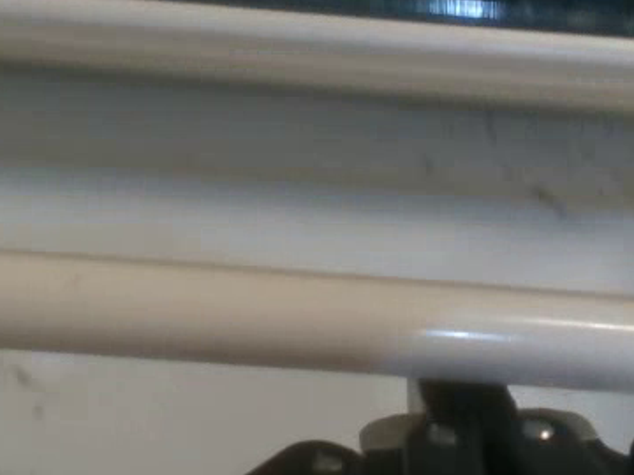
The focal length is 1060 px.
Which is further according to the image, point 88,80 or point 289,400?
point 88,80

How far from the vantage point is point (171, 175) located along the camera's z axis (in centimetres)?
41.2

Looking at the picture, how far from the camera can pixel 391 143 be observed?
438 millimetres

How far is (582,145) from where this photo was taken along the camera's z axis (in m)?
0.451

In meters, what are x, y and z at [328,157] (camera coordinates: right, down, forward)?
(0.005, -0.032, 0.428)

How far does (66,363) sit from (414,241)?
13.9 centimetres

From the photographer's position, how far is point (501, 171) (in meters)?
0.436

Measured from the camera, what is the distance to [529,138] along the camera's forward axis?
0.450 meters

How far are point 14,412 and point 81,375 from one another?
25 mm

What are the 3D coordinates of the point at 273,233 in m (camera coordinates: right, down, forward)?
(-0.016, -0.002, 0.402)

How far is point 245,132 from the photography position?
1.413 feet

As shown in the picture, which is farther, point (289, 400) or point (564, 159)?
point (564, 159)

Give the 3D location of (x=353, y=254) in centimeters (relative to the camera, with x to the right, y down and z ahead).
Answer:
(1.4, 0.6, 40.1)

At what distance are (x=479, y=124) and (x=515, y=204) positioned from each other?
1.73 inches

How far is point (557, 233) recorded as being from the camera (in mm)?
421

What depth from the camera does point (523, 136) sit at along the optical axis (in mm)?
450

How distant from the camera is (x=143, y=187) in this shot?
40.7 cm

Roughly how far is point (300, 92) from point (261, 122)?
0.97 inches

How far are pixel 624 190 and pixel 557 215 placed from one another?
0.033 metres

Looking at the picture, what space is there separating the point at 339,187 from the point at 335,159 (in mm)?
14
